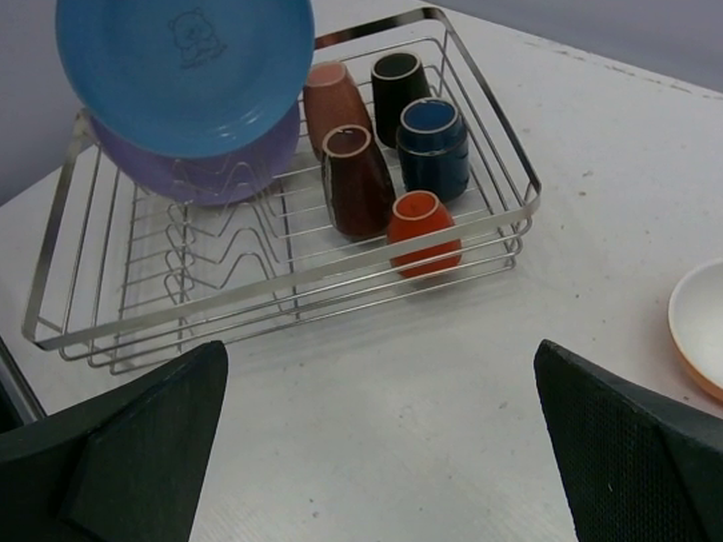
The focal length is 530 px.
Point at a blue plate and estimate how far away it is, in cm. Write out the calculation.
Position in the image: (191, 64)
Edge pixels: (60, 52), (312, 52)
Span in pixels = 312 - 60 = 252 px
True span: about 18.9 cm
Depth = focal length * true span / span in pixels = 530 * 18.9 / 252 = 39.8 cm
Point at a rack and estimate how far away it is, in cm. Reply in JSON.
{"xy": [147, 275], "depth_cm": 54.6}
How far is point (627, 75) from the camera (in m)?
0.595
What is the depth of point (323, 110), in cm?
50.2
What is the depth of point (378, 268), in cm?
49.9
